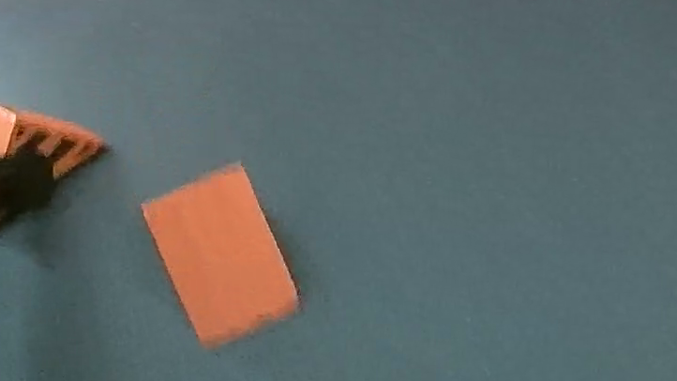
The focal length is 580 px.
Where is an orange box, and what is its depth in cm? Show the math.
Location: (209, 230)
Edge pixels: (190, 184), (254, 331)
Apparent size = √((254 - 190)² + (331 - 184)²) = 160 px
Physical size ≈ 4.2 cm
Depth = focal length · physical size / apparent size = 580 · 4.2 / 160 = 15.2 cm
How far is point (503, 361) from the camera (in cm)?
14.1
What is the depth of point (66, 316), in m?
0.162
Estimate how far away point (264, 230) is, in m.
0.154
